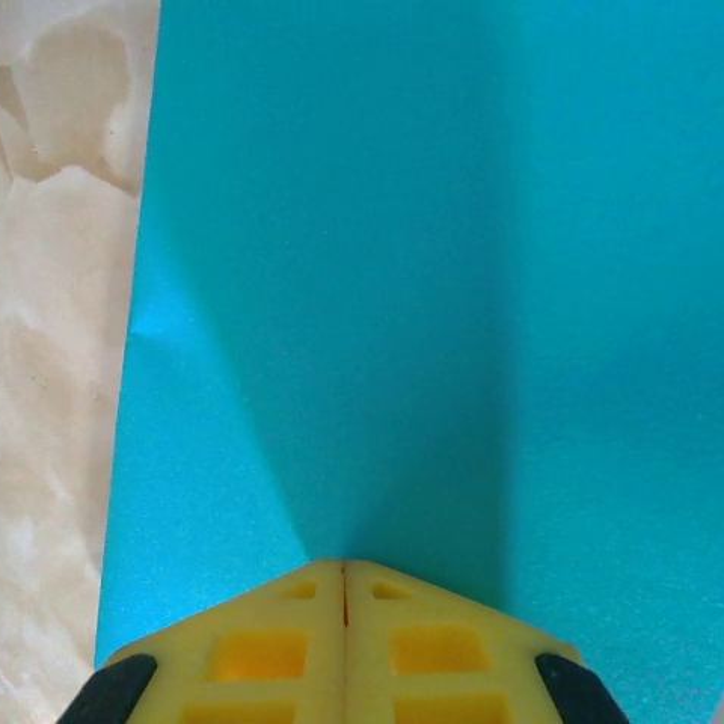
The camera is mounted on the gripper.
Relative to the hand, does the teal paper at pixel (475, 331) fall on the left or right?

For the teal paper at pixel (475, 331), it's right.

